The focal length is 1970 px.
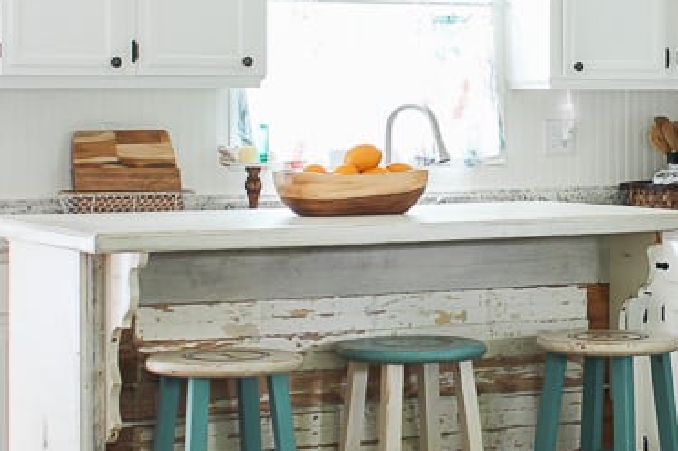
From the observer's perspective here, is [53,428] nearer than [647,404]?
Yes

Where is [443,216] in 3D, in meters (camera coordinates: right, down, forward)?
(0.23, -0.02, 4.37)

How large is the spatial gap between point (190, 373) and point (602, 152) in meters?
3.36

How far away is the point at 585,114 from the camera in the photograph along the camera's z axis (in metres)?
6.87

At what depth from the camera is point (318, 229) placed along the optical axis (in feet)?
13.4

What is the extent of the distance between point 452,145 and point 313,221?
2.46 meters

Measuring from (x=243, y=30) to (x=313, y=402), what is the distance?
1.97 meters

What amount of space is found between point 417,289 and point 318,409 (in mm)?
354

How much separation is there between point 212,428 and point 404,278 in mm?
552

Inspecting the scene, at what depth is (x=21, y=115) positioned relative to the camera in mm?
5931

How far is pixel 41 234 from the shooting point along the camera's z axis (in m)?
4.10

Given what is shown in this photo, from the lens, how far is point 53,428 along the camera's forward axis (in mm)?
4152

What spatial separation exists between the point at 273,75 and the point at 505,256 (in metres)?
2.04

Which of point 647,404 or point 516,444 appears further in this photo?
point 647,404

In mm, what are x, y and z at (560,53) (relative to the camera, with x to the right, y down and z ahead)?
(732, -570, 6490)

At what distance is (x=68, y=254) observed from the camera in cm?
405

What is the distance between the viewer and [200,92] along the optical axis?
6175 millimetres

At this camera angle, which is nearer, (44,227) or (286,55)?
(44,227)

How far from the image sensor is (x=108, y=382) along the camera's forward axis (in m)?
3.99

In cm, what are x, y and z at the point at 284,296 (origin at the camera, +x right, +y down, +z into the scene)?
(-12, 15, 424)

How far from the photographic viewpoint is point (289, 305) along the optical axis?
13.9 ft
